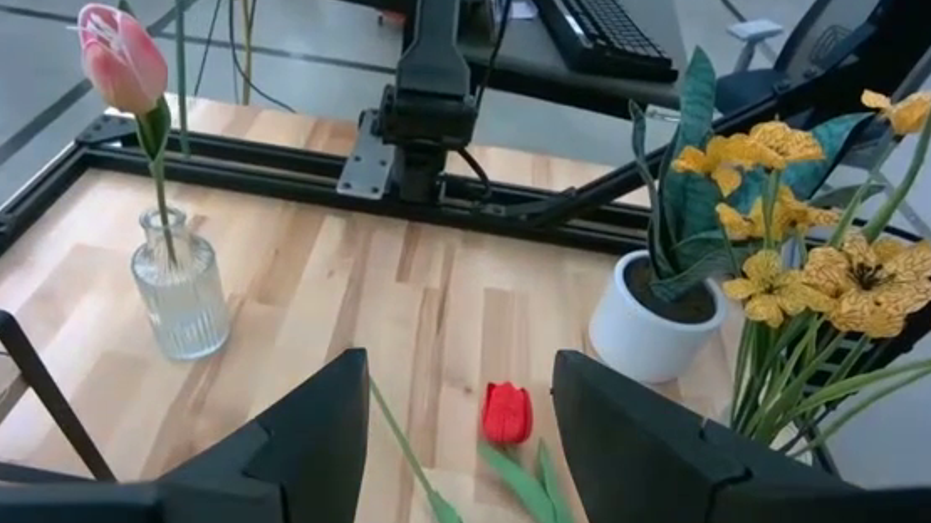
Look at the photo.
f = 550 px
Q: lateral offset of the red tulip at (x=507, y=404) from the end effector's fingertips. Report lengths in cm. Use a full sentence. Relative to the jaws, the side-to-side position of the red tulip at (x=507, y=404) is 6.0 cm to the right.
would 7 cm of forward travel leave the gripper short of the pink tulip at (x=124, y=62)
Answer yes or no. yes
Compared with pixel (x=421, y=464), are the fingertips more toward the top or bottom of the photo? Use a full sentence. The fingertips are nearer the top of the photo than pixel (x=421, y=464).
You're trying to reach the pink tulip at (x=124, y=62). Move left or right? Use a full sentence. Relative to the gripper, the pink tulip at (x=124, y=62) is on the left.
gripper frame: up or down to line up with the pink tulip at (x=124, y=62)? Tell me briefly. Go up.
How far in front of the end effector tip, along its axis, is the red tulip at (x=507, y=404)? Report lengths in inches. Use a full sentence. Only counting the approach direction, the red tulip at (x=507, y=404) is forward of the fingertip plane by 10.3 in.
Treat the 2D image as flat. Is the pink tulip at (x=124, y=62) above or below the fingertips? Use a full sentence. In the 2D image, the pink tulip at (x=124, y=62) is above the fingertips.
